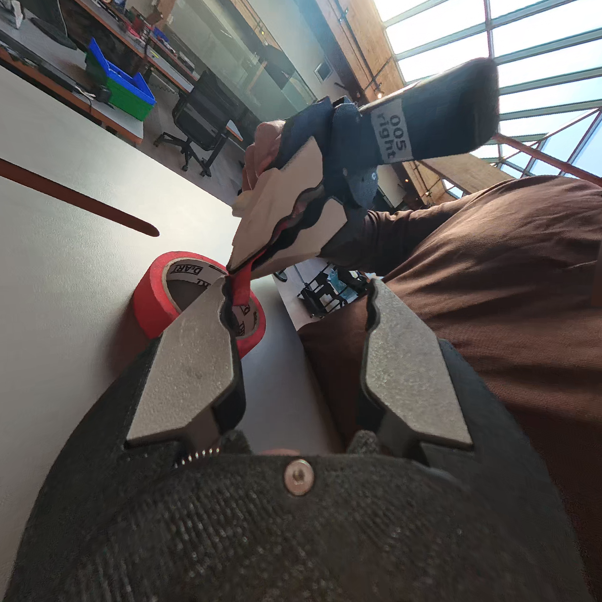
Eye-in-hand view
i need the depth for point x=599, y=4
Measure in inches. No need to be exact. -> 156 in.
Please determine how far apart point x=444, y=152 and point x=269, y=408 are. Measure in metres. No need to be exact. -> 0.22 m.
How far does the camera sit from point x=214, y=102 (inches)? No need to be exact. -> 113 in.
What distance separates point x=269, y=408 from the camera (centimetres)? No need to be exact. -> 19 cm.
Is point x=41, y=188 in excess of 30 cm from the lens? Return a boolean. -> False
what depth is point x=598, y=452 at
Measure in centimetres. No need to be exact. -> 15 cm.
